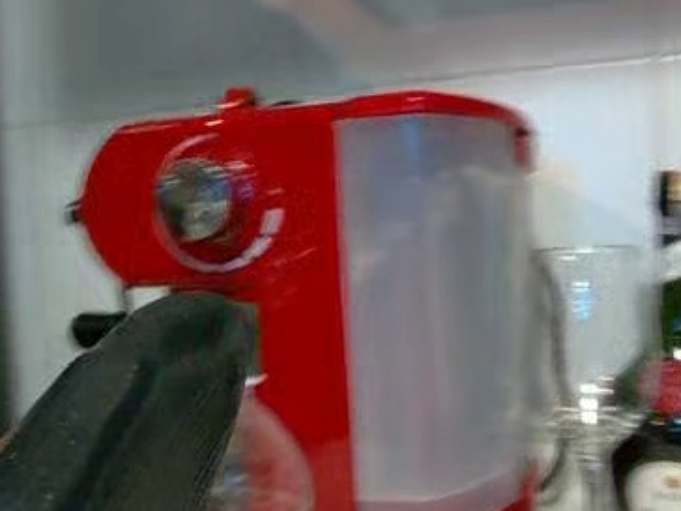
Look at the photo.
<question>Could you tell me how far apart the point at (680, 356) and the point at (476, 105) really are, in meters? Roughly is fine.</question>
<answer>~0.19 m</answer>
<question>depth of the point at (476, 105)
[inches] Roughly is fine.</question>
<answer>Maybe 16 in.</answer>
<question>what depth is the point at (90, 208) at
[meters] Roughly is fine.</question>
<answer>It's roughly 0.47 m from the lens.</answer>
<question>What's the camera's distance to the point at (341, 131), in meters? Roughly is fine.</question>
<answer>It's about 0.40 m away.</answer>
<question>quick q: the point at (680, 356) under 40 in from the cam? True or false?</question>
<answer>true</answer>
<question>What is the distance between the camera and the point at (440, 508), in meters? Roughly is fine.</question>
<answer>0.40 m from the camera.</answer>
